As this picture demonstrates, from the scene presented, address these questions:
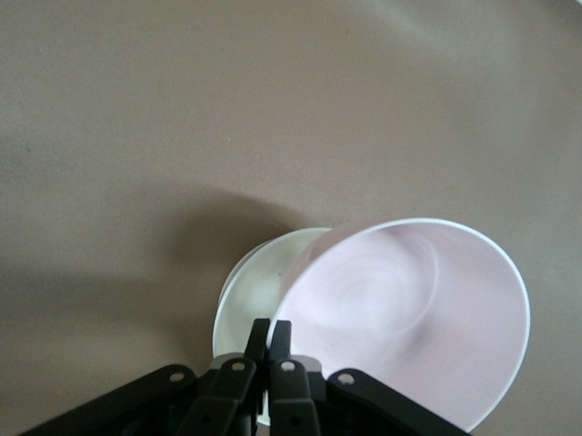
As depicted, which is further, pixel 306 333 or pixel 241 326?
pixel 241 326

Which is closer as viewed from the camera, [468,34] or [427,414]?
[427,414]

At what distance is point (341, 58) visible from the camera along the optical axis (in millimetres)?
246

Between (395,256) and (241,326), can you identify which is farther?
(241,326)

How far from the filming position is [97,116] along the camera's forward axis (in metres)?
0.192

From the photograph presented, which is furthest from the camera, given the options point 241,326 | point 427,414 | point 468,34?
point 468,34

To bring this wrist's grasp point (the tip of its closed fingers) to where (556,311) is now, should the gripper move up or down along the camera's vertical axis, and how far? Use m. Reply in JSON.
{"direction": "down", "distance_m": 0.029}

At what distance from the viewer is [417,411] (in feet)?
0.319

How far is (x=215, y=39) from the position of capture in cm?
21.3

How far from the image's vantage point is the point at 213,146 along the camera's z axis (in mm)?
217

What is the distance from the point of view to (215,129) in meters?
0.217

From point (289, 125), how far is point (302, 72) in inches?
1.47

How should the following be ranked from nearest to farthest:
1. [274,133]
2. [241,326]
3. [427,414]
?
[427,414] < [241,326] < [274,133]

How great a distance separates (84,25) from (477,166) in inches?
11.72

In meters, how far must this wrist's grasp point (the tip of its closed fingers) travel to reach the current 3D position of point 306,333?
0.021

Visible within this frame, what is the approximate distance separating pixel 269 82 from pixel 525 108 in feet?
0.793

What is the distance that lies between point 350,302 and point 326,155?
11.0 cm

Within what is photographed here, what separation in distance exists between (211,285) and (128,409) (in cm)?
12.7

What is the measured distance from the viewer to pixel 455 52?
28.1 centimetres

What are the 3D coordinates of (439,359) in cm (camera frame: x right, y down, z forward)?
(7.1, 6.7, 17.1)

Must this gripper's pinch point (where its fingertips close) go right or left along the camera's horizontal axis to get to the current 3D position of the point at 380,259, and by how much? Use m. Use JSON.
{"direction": "right", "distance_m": 0.054}

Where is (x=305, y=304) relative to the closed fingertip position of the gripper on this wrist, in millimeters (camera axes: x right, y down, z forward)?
(16, -21, 11)

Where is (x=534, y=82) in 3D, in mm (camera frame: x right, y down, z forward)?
(219, -127, 318)

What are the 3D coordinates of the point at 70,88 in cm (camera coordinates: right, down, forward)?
(-11.9, -7.1, 18.6)

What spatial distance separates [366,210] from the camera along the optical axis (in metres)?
0.261

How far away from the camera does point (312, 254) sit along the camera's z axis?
149mm
